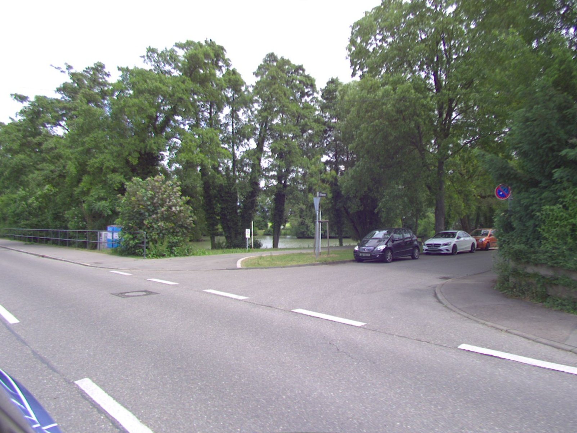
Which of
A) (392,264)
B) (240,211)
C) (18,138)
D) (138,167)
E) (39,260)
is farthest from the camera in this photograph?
(240,211)

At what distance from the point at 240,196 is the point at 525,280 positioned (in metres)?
29.1

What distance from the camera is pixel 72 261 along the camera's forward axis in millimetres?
16218

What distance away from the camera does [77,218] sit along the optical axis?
80.8 ft

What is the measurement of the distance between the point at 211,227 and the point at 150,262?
18.8 metres

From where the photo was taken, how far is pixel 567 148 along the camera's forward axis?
6.57 meters

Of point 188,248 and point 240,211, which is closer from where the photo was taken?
point 188,248

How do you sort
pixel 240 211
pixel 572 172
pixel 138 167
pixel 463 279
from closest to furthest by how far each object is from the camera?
pixel 572 172 → pixel 463 279 → pixel 138 167 → pixel 240 211

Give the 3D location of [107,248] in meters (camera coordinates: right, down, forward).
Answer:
(-10.32, 1.79, 21.14)

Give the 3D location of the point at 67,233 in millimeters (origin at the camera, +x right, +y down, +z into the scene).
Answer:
(-16461, 1242, 27688)

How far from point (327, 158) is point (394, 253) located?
26284mm

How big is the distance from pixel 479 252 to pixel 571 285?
54.3 ft

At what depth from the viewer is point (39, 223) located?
38472mm

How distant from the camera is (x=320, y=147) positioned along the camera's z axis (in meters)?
40.6

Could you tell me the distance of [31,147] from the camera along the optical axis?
30.8 metres

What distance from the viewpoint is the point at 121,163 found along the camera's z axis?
2269 cm

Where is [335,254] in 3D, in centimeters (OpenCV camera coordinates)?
(270, 211, 2056)

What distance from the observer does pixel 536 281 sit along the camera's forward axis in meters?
7.26

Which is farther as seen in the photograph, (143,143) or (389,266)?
(143,143)

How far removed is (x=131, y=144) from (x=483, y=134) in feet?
69.2

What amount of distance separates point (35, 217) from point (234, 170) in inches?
837

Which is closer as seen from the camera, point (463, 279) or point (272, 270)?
point (463, 279)

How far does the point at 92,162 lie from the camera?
74.4 ft
